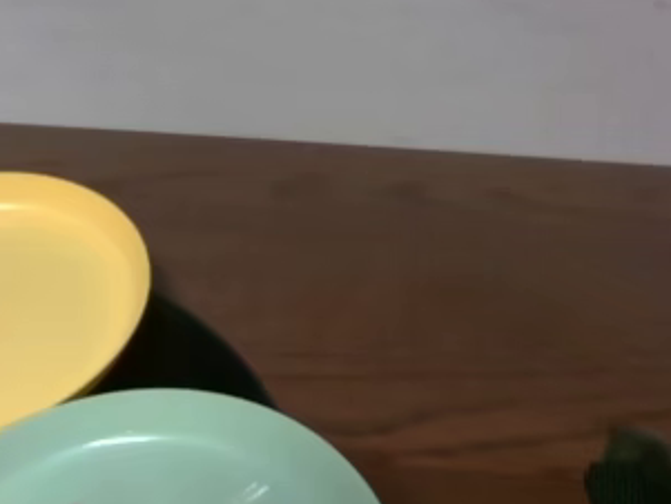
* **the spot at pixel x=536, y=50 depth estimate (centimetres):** 60.8
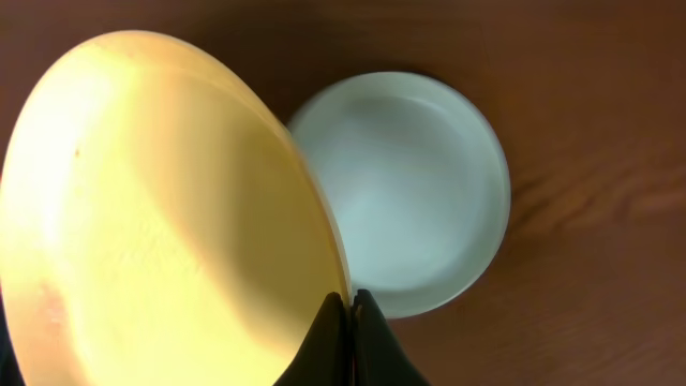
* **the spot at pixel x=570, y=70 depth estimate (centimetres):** 33.7
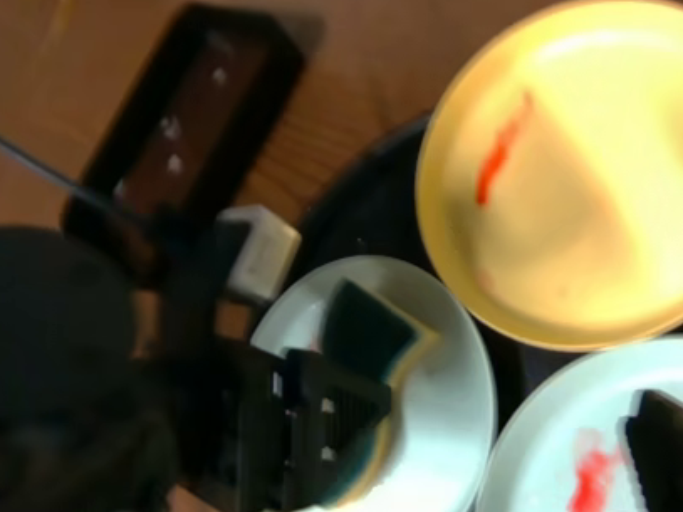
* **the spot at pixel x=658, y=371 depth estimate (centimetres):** 22.9
